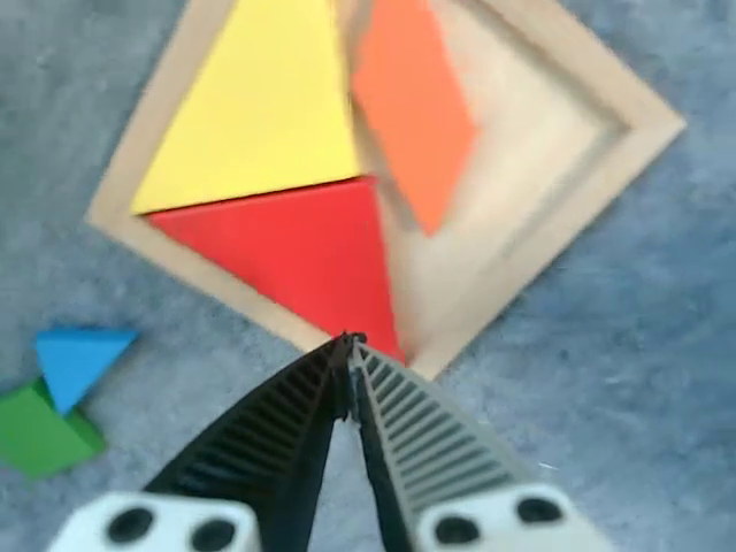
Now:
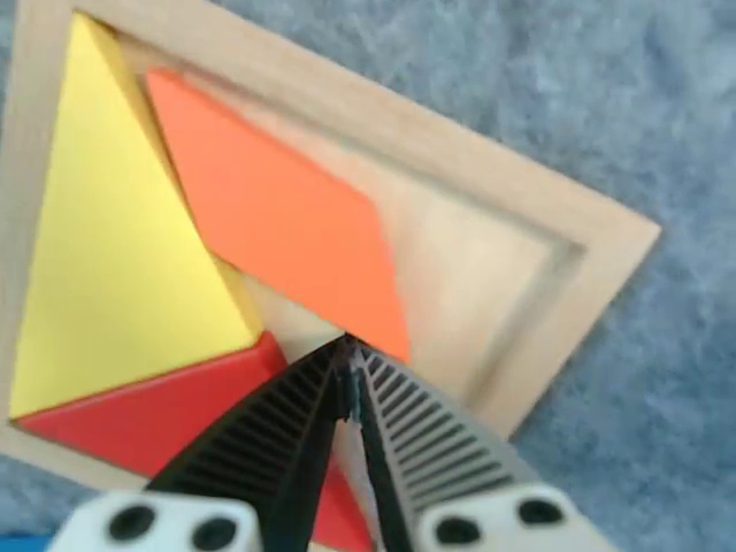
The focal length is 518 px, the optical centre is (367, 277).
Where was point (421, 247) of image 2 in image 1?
[503, 115]
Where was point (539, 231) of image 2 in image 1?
[595, 114]
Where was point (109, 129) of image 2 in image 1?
out of view
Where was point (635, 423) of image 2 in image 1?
[627, 285]
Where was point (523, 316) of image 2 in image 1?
[568, 182]
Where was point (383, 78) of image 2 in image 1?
out of view
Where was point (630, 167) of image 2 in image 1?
[670, 74]
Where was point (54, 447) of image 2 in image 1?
[166, 246]
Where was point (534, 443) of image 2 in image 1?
[548, 293]
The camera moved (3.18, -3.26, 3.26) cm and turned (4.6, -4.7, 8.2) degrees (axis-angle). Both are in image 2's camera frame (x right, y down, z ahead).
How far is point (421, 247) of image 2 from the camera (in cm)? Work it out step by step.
In image 1: (503, 115)
Lens distortion: small
With the camera's turn undone = (503, 115) rotated by (-4.6, 4.7, -8.2) degrees = (524, 136)
Shift in y = 136 - 247 = -111 px
Pixels from centre = 136 - 277 = -141 px
Depth = (focal length * move down - pixels from centre * move ahead) / shift = (518 * (-3.26) - (-141) * 3.26) / (-111) = (-1688.68 - (-459.66)) / (-111) = -1229.02 / (-111) = 11.1 cm
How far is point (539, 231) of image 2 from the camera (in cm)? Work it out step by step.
In image 1: (595, 114)
Lens distortion: small
With the camera's turn undone = (595, 114) rotated by (-4.6, 4.7, -8.2) degrees = (618, 119)
Shift in y = 119 - 231 = -112 px
Pixels from centre = 119 - 277 = -158 px
Depth = (focal length * move down - pixels from centre * move ahead) / shift = (518 * (-3.26) - (-158) * 3.26) / (-112) = (-1688.68 - (-515.08)) / (-112) = -1173.6 / (-112) = 10.5 cm
